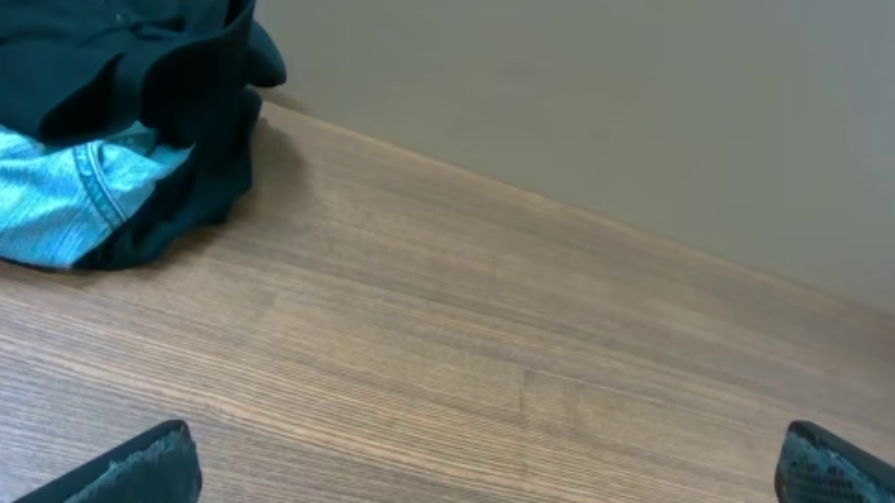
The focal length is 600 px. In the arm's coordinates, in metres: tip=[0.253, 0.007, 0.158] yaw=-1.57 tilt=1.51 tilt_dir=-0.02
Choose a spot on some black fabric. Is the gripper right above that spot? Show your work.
Black fabric: at (67, 54)
Going straight down, the gripper lands: below the picture
Error right in the picture ~ -0.224 m
Error up in the picture ~ 0.271 m
Picture right, in the arm's axes = (cos(yaw), sin(yaw)) = (cos(-1.57), sin(-1.57)) = (0.001, -1.000)
Picture up, in the arm's axes = (-sin(yaw), cos(yaw)) = (1.000, 0.001)
Move = error right * picture right + error up * picture up = -0.224 * (0.001, -1.000) + 0.271 * (1.000, 0.001) = (0.271, 0.224) m
New position = tip + move = (0.253, 0.007) + (0.271, 0.224) = (0.524, 0.231) m
Distance to move = sqrt(0.271**2 + 0.224**2) = 0.352 m
Lined up (within 0.02 m)? 0.352 >= 0.02, so no
